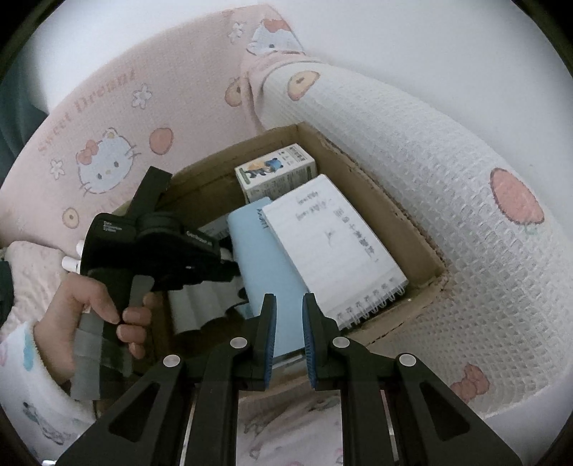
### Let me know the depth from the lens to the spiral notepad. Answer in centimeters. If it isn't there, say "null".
17.9

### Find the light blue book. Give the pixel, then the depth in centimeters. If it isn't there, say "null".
(x=264, y=258), 19.9cm

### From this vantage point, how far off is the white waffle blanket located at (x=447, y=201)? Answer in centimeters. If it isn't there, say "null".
11.3

